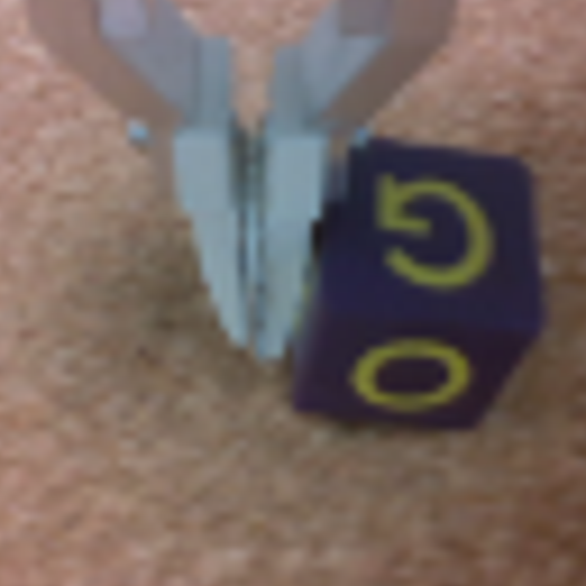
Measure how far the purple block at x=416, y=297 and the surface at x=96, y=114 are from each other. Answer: 118 mm
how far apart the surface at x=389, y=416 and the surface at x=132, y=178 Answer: 90 mm
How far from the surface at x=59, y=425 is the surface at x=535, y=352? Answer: 94 mm
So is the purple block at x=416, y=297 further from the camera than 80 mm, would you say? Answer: Yes
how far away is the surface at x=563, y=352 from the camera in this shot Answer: 175 mm
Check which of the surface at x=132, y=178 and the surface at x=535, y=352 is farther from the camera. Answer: The surface at x=132, y=178
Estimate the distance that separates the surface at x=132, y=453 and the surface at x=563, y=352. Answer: 83 mm
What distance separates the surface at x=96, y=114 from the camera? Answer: 242 mm
